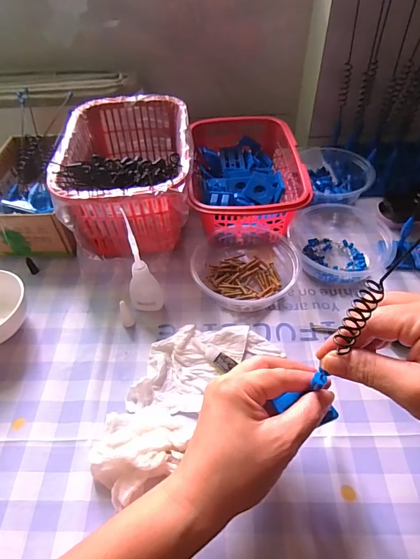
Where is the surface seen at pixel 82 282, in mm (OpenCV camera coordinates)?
(-154, 4, 446)

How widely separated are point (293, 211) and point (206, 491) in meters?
0.317

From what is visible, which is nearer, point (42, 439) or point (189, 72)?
point (42, 439)

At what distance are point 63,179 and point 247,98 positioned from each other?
1.409 ft

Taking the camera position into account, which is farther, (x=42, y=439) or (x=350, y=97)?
(x=350, y=97)

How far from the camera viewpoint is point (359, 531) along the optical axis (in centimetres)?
27.5

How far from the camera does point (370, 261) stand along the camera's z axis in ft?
1.437

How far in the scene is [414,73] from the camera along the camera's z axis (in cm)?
51.0

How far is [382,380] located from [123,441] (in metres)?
0.213

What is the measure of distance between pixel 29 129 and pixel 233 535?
0.563 meters

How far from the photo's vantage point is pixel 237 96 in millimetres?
698

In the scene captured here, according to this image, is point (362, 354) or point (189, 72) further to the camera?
point (189, 72)

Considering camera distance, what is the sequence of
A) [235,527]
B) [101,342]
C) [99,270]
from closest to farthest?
[235,527] → [101,342] → [99,270]

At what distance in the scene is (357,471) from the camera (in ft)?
0.988

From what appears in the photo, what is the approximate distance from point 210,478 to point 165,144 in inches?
18.63

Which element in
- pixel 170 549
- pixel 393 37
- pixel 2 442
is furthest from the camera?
pixel 393 37

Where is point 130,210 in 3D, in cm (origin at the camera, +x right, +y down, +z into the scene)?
(-8.8, -7.6, 40.8)

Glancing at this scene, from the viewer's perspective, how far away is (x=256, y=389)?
24.9 cm

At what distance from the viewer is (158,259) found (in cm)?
46.1

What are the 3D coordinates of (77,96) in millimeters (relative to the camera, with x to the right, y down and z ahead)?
(-197, -271, 548)

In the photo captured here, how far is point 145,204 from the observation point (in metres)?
0.405

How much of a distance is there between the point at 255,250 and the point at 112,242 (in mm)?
177

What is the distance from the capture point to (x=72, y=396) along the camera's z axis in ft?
1.163
